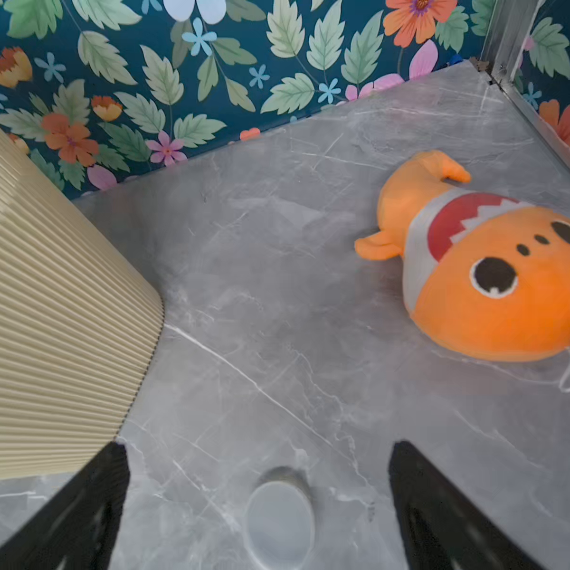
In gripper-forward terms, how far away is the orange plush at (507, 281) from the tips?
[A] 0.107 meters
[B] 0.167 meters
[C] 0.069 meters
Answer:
A
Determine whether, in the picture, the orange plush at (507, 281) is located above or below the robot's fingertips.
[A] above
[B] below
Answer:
A
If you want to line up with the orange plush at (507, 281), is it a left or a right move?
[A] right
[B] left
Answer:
A
